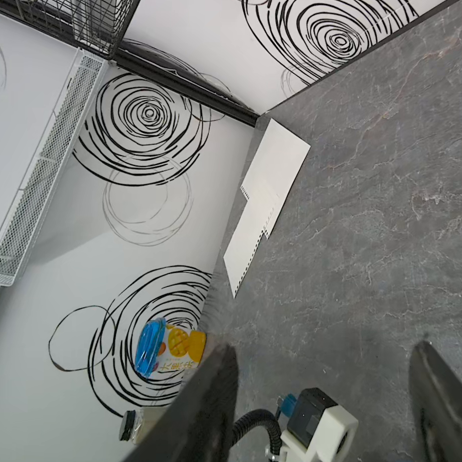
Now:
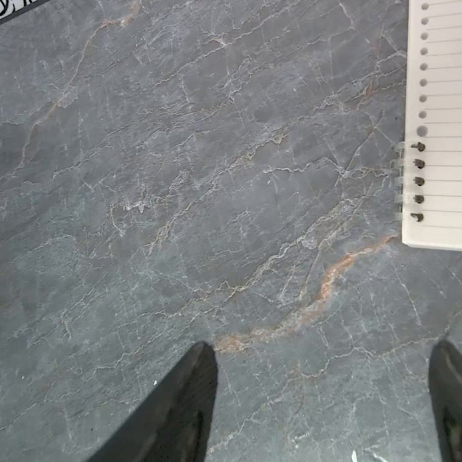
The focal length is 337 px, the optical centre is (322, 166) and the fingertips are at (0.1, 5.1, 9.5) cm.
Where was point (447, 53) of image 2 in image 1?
out of view
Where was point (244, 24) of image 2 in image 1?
out of view
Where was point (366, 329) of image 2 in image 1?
out of view
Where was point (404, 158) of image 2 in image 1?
out of view
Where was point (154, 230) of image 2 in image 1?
[445, 220]
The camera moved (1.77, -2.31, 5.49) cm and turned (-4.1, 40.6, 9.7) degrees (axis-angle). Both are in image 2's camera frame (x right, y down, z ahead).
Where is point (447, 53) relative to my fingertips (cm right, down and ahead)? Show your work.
Same point in image 1: out of view, so can't triangulate
Depth ≈ 20.4 cm
Right of the camera ≈ 7.6 cm
Down from the camera ≈ -6.3 cm
Offset = (right, down, depth) − fingertips = (7.6, -6.3, 20.4) − (0.1, 5.1, 9.5) = (7.5, -11.4, 10.9) cm
Between the fingers? no
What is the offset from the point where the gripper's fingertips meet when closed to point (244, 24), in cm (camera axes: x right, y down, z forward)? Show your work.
Same point in image 1: out of view, so can't triangulate
Depth ≈ 26.5 cm
Right of the camera ≈ -6.1 cm
Down from the camera ≈ -10.4 cm
Offset = (right, down, depth) − fingertips = (-6.1, -10.4, 26.5) − (0.1, 5.1, 9.5) = (-6.2, -15.5, 17.0) cm
Between the fingers? no
